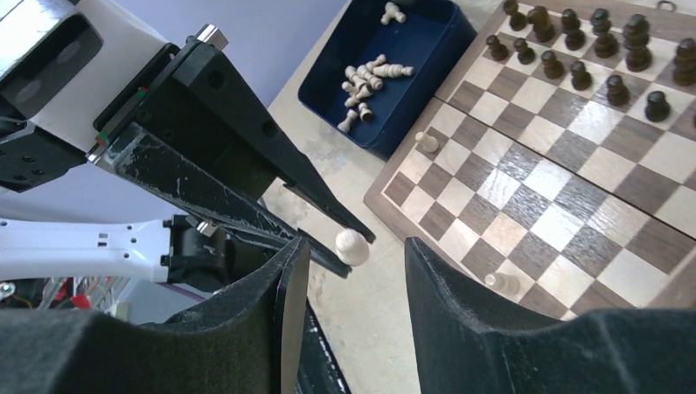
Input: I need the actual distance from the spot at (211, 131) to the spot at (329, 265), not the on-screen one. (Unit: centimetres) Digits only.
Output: 8.7
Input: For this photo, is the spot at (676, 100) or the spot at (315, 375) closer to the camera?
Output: spot at (676, 100)
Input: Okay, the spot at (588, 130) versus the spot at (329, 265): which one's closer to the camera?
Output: spot at (329, 265)
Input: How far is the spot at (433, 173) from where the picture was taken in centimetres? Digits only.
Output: 39.1
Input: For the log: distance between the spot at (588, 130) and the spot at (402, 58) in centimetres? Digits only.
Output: 26.6
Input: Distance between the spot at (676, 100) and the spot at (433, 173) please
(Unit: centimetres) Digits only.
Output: 20.1
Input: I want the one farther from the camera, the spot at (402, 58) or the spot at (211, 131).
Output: spot at (402, 58)
